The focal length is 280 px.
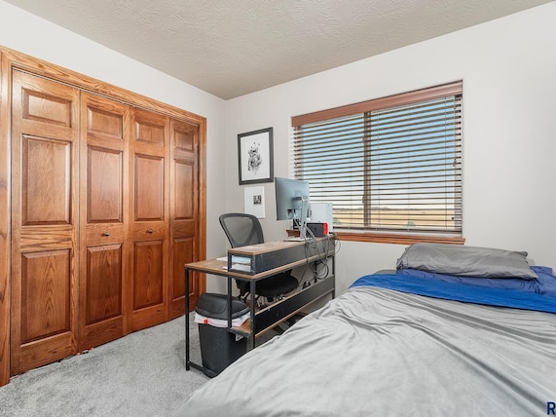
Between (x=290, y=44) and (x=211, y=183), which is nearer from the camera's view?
(x=290, y=44)

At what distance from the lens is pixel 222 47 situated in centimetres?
258

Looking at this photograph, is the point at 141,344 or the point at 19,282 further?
the point at 141,344

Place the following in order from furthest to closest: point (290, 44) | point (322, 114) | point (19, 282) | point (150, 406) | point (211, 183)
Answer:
point (211, 183) > point (322, 114) > point (290, 44) > point (19, 282) > point (150, 406)

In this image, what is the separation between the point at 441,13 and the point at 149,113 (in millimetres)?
2765

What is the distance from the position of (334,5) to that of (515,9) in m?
1.37

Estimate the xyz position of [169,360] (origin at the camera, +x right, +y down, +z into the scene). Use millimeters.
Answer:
(-876, 1233, 2275)

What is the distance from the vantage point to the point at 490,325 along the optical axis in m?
1.19

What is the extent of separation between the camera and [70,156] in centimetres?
237

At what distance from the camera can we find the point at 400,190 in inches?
106

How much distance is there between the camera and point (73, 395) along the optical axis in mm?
1849

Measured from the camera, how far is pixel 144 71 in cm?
291

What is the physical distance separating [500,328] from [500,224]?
1396mm

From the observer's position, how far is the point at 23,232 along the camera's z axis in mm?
2107

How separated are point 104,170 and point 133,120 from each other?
1.95 ft

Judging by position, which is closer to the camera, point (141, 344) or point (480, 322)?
point (480, 322)

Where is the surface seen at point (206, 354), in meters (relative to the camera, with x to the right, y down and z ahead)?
(-0.52, 1.07, 2.06)

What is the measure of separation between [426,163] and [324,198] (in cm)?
108

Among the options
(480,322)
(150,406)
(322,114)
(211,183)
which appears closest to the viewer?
(480,322)

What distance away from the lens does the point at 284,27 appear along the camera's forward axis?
2.30m

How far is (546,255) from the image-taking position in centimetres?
206

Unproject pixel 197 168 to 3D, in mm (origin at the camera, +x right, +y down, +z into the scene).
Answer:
(-997, -499, 3464)

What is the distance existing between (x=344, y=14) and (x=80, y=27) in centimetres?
213
